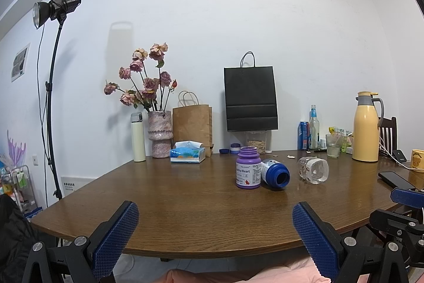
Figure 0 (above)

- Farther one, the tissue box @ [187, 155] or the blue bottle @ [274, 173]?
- The tissue box
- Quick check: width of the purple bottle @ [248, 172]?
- Roughly 6.2 centimetres
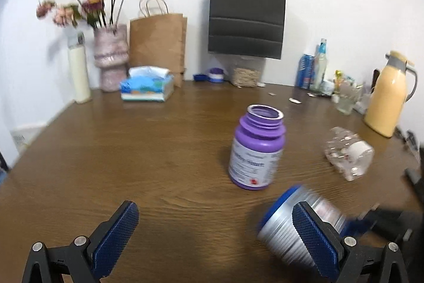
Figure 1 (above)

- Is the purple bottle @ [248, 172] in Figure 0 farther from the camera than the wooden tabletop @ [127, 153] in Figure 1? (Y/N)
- Y
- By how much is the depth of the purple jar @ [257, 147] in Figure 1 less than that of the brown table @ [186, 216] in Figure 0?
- 12.4 centimetres
